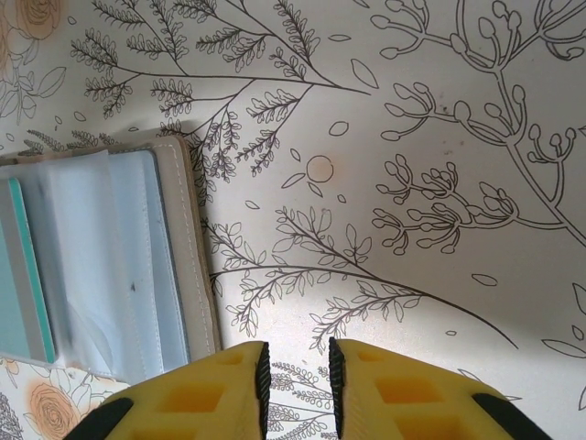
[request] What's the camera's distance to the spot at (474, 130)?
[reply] approx. 9.7 cm
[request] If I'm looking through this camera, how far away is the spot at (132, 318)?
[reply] approx. 14.7 cm
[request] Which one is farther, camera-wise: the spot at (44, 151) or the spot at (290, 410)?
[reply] the spot at (44, 151)
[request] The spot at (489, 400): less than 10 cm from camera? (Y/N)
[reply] Y
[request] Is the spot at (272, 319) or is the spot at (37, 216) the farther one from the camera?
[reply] the spot at (37, 216)
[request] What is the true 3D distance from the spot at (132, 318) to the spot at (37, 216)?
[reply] approx. 6.4 cm
